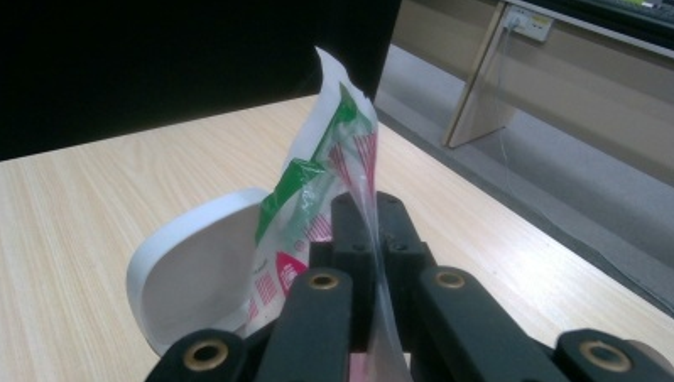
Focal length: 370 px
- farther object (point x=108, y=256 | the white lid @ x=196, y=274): Point x=108, y=256
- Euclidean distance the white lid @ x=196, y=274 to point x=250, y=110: 437 millimetres
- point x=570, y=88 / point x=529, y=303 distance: 1353 millimetres
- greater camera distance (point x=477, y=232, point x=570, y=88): Point x=570, y=88
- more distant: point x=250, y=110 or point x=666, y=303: Point x=666, y=303
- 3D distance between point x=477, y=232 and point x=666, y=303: 1443 millimetres
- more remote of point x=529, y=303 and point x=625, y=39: Point x=625, y=39
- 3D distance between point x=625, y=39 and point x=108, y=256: 1312 millimetres
